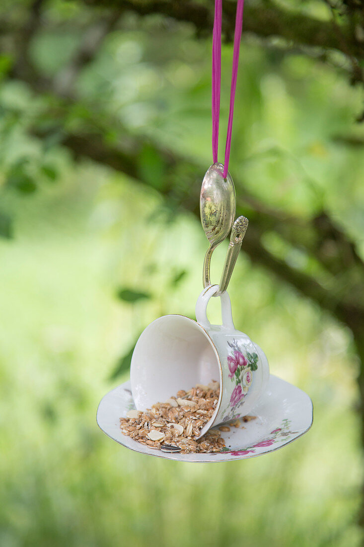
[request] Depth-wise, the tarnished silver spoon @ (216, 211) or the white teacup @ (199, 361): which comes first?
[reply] tarnished silver spoon
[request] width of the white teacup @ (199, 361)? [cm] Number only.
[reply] 10
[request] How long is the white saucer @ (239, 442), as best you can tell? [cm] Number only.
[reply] 15
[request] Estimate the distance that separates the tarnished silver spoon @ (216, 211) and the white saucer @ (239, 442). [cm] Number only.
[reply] 16
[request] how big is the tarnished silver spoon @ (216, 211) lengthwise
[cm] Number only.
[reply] 8
